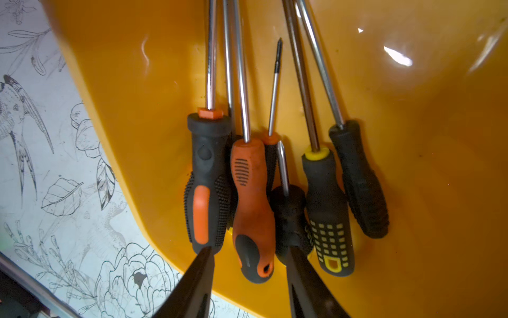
left/right + up/down from the gripper axis to the black-and-yellow screwdriver at x=327, y=201
In mm, please. Reply in plain English.

For the TCP to aim directly at the black-and-yellow screwdriver at x=327, y=201, the required in-plane correction is 47 millimetres to the right and 16 millimetres up.

What's the approach-axis offset to the black-and-yellow screwdriver at x=327, y=201 from the fingertips? In mm, please. Reply in plain English.

Only counting the approach direction, the black-and-yellow screwdriver at x=327, y=201 is forward of the fingertip plane by 24 millimetres.

